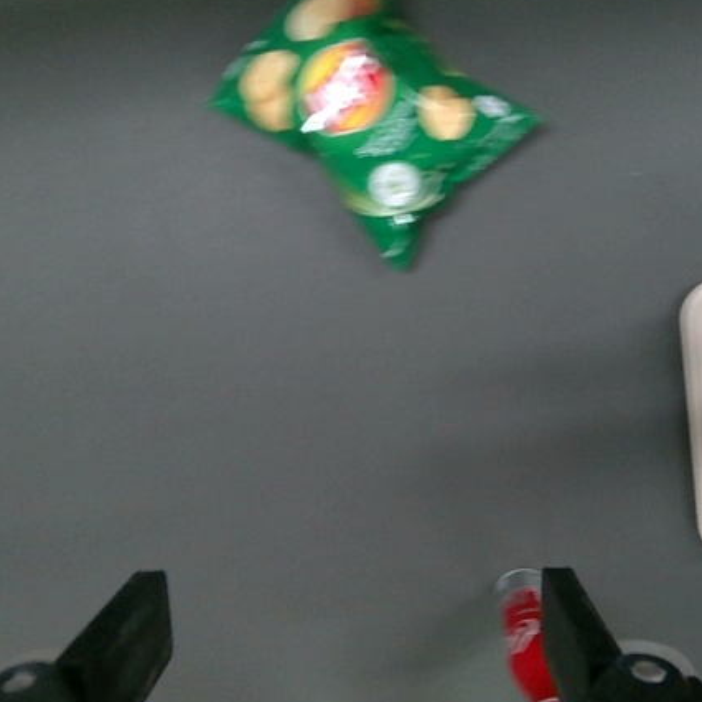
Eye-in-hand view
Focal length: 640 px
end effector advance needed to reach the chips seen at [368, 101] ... 35 cm
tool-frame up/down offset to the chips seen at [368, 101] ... 20 cm up
